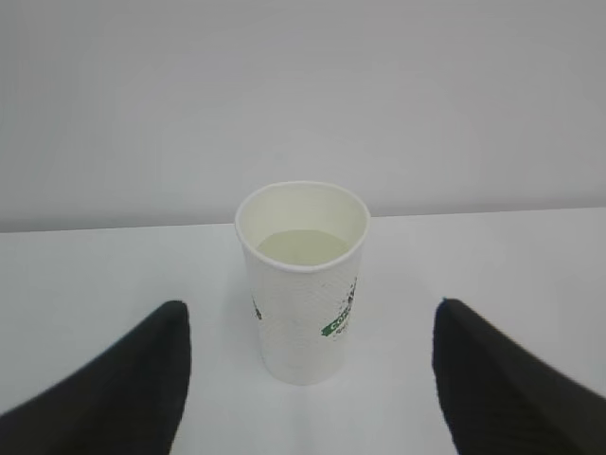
| the paper cup at (301, 302) ahead of fingertips along the gripper's axis | 11.5 centimeters |
| the paper cup at (301, 302) lateral displacement relative to the gripper | Left 0.4 centimeters |
